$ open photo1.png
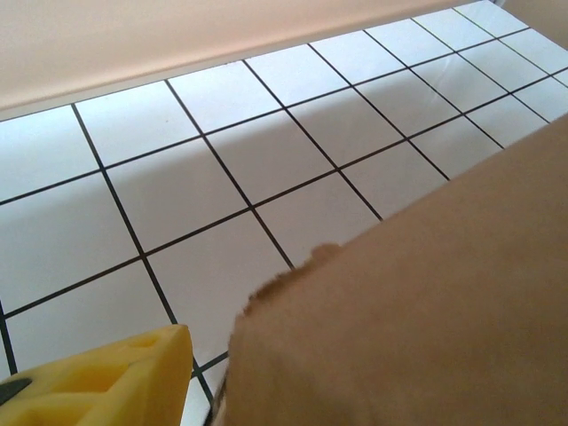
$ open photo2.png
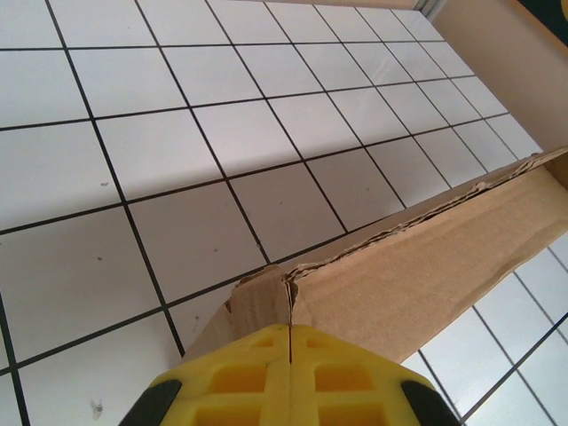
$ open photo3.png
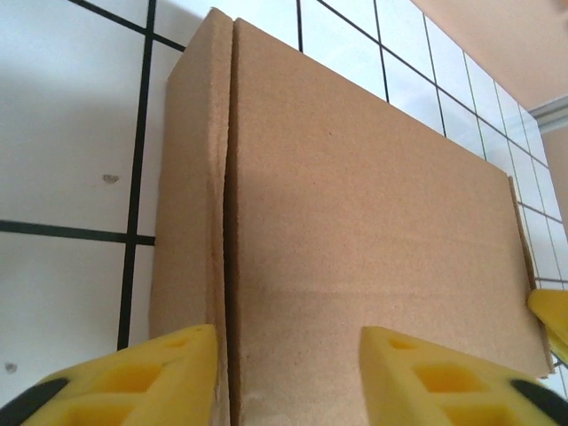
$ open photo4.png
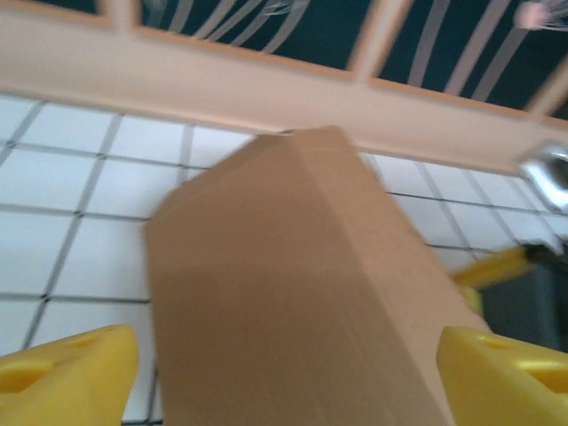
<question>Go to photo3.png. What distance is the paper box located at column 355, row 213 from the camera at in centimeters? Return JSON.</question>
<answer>{"answer_cm": 16.6}</answer>
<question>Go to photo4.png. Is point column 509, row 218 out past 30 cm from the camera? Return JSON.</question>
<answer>{"answer": true}</answer>
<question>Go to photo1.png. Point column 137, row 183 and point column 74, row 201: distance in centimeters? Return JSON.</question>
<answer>{"answer_cm": 5.3}</answer>
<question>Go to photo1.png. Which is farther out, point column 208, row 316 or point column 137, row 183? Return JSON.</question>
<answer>{"answer": "point column 137, row 183"}</answer>
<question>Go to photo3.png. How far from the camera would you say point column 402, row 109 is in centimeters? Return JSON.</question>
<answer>{"answer_cm": 31.3}</answer>
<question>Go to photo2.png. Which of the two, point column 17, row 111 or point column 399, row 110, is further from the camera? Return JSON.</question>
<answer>{"answer": "point column 399, row 110"}</answer>
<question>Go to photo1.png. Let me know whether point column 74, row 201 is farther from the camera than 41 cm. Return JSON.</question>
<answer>{"answer": false}</answer>
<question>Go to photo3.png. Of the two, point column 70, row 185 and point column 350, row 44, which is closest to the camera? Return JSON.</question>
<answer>{"answer": "point column 70, row 185"}</answer>
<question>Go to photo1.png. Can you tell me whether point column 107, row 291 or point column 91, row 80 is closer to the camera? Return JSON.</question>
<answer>{"answer": "point column 107, row 291"}</answer>
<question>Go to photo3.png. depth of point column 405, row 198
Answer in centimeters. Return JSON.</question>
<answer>{"answer_cm": 19.9}</answer>
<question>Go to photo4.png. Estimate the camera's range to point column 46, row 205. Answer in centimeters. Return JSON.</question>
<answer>{"answer_cm": 36.7}</answer>
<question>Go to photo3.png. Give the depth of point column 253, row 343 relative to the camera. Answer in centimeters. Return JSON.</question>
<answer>{"answer_cm": 11.4}</answer>
